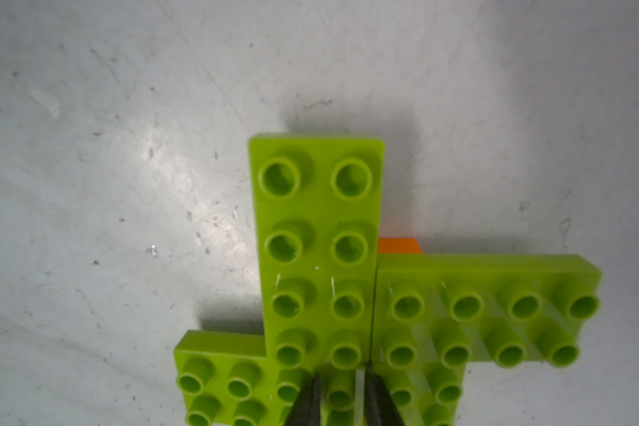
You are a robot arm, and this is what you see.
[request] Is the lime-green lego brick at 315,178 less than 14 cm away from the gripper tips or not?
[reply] yes
